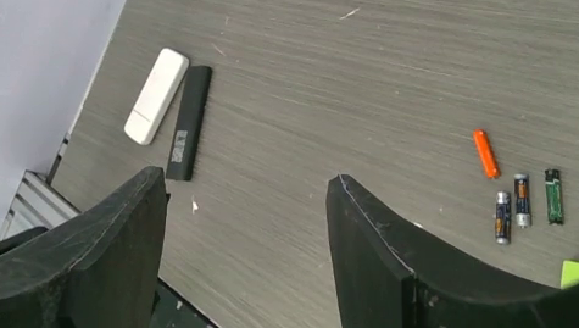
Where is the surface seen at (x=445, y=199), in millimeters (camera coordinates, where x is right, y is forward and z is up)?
(137, 478, -30)

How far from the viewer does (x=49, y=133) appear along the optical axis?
2.958 ft

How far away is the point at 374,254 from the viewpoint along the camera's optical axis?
8.8 centimetres

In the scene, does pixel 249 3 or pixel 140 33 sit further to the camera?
pixel 140 33

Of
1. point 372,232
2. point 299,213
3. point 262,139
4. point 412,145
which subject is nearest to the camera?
point 372,232

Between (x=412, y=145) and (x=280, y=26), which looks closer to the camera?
(x=412, y=145)

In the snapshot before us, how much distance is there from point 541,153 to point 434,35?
0.492 feet

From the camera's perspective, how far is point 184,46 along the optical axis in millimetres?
722

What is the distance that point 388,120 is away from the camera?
52.4 centimetres

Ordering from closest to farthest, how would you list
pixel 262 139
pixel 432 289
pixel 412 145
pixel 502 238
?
pixel 432 289, pixel 502 238, pixel 412 145, pixel 262 139

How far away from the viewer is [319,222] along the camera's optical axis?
547mm

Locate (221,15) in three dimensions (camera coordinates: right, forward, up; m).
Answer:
(-0.092, 0.691, 0.200)

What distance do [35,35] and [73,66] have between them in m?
0.087

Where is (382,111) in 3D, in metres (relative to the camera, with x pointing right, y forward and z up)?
(0.092, 0.531, 0.053)

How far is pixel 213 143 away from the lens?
65.2 centimetres

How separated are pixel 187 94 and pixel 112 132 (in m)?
0.165

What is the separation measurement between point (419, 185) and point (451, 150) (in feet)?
0.140

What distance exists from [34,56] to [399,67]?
0.618 metres

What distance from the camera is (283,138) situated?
59.3 centimetres

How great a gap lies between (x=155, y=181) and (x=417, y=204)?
1.292ft

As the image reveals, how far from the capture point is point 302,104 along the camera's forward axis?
58.7cm

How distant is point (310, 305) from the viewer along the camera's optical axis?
1.754 feet

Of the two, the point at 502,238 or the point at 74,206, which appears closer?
the point at 502,238
